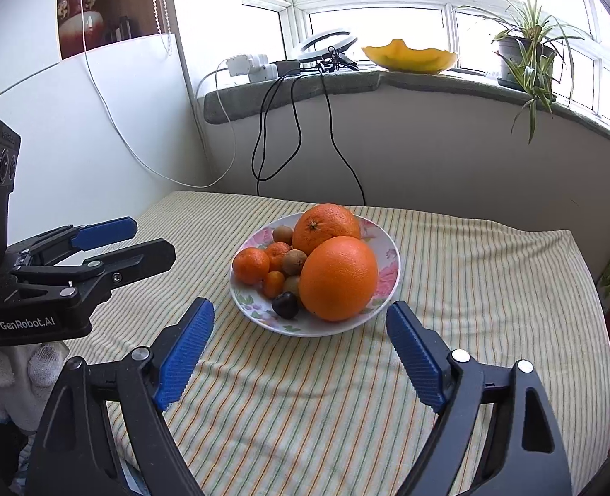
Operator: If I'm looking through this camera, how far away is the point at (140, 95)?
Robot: about 39.0 cm
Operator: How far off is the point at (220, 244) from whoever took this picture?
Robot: about 35.3 cm
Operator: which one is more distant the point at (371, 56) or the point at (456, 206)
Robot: the point at (456, 206)
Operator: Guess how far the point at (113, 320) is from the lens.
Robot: about 25.7 cm
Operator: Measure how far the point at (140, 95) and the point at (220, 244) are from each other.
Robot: about 39.9 cm
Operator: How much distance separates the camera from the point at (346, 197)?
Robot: about 53.7 cm
